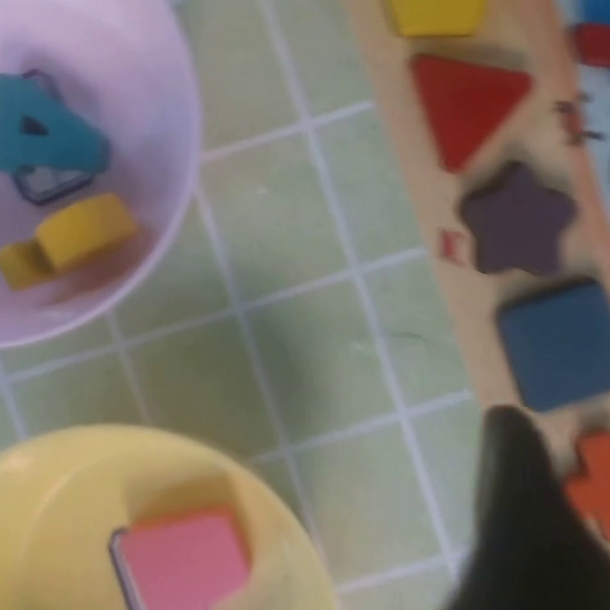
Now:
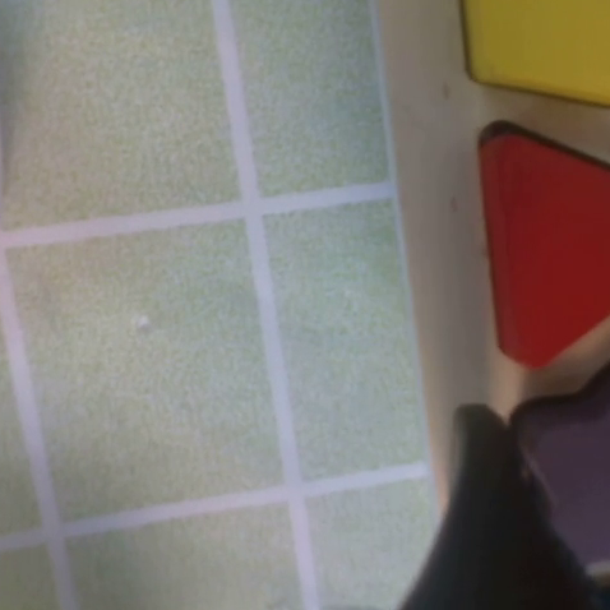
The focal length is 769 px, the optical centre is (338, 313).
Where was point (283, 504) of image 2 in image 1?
[352, 279]
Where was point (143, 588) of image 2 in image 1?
[286, 332]
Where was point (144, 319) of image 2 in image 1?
[265, 190]
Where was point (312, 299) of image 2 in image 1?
[345, 166]
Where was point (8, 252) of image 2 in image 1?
[196, 168]
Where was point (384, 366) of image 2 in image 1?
[389, 195]
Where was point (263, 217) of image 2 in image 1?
[314, 129]
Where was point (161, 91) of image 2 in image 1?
[255, 78]
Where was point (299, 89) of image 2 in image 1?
[320, 64]
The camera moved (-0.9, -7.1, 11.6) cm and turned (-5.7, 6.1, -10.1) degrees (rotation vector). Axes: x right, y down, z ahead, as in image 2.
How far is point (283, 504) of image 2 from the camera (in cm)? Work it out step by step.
In image 1: (352, 279)
Lens distortion: small
Corrected for the turn = (352, 279) rotated by (5.7, -6.1, 10.1) degrees = (283, 198)
Disparity in y = 198 - 504 = -306 px
Pixels from centre = 198 - 313 = -115 px
Depth = (focal length * move down - pixels from centre * move ahead) / disparity = (769 * (-7.1) - (-115) * 11.6) / (-306) = (-5459.9 - (-1334)) / (-306) = -4125.9 / (-306) = 13.5 cm
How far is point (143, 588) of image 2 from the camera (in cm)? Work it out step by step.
In image 1: (286, 332)
Lens distortion: small
Corrected for the turn = (286, 332) rotated by (5.7, -6.1, 10.1) degrees = (207, 239)
Disparity in y = 239 - 588 = -349 px
Pixels from centre = 239 - 313 = -74 px
Depth = (focal length * move down - pixels from centre * move ahead) / disparity = (769 * (-7.1) - (-74) * 11.6) / (-349) = (-5459.9 - (-858.4)) / (-349) = -4601.5 / (-349) = 13.2 cm
